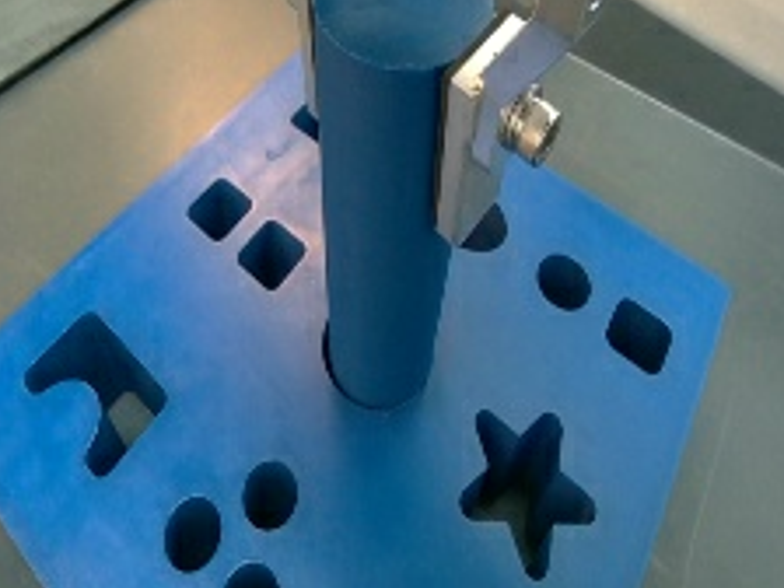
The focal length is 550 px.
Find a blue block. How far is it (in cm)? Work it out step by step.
Position in the image: (561, 390)
Endpoints: (28, 301), (640, 570)
Apparent span = sqrt((640 - 28)^2 + (570 - 301)^2) = 669 px
Actual span: about 23.7 cm
Depth = focal length * actual span / apparent span = 550 * 23.7 / 669 = 19.5 cm
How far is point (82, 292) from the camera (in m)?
0.222
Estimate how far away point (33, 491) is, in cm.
18.2
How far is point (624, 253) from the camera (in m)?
0.238
